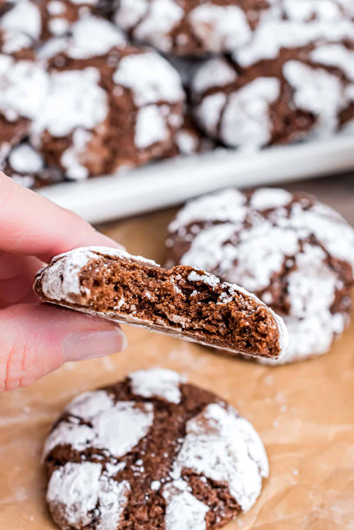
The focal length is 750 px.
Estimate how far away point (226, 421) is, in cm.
21.3
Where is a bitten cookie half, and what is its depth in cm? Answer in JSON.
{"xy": [163, 299], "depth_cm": 16.9}
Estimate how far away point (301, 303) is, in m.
0.246
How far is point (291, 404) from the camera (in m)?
0.240
